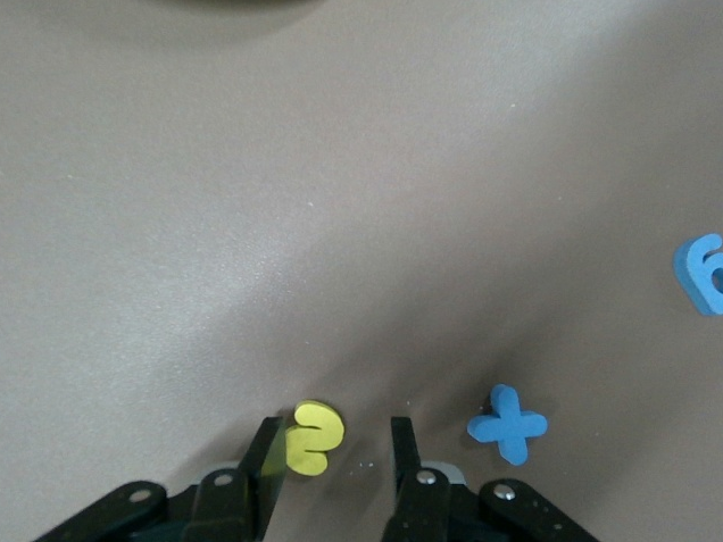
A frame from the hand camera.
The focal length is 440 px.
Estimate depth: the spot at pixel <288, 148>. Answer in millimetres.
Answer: 178 millimetres.
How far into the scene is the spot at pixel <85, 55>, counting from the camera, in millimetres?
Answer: 171 millimetres.
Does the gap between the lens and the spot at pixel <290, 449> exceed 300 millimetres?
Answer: Nope.
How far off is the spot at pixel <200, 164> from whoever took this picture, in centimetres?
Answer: 17.2 centimetres.
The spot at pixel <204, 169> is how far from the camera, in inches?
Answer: 6.8 inches.
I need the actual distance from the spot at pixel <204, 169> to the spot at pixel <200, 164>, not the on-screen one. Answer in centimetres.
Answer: 0.3 centimetres.
